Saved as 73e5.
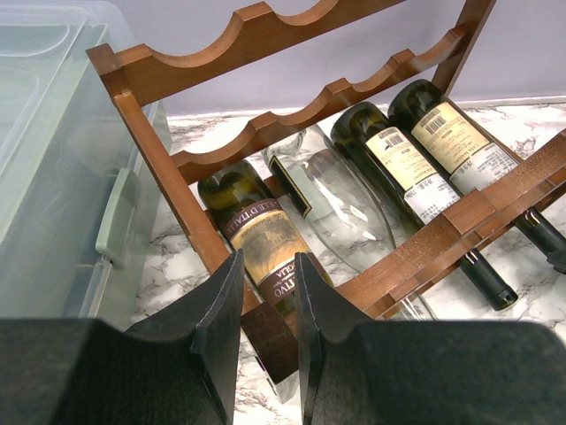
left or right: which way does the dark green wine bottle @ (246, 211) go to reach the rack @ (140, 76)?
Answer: Left
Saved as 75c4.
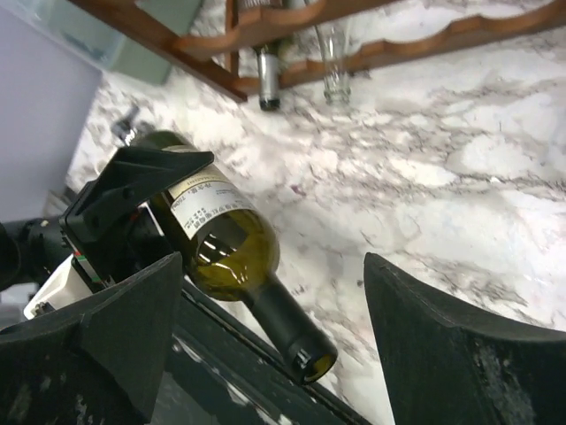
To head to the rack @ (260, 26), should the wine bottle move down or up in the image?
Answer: Up
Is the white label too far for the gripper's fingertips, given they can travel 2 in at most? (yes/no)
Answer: Yes
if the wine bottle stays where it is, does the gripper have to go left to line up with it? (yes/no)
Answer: Yes
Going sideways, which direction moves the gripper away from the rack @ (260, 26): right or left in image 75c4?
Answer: Right
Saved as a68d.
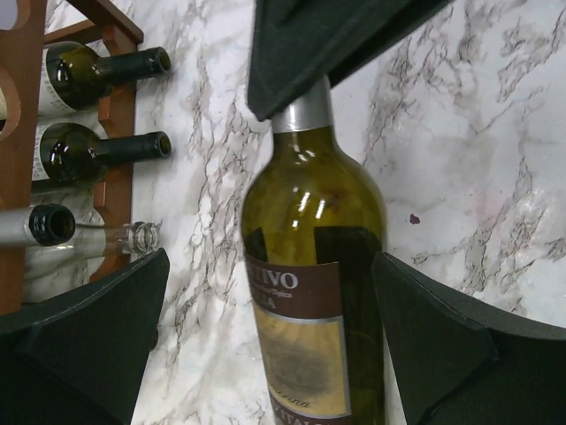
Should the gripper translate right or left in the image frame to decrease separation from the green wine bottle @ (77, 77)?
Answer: Left
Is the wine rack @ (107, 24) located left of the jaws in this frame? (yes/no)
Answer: Yes
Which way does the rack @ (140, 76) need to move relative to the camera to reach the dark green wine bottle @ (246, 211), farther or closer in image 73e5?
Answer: Farther
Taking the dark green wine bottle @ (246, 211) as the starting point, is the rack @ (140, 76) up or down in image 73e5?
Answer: Up
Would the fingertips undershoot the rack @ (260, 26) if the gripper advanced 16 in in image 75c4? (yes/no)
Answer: No
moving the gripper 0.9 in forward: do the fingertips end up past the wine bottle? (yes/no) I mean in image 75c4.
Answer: No
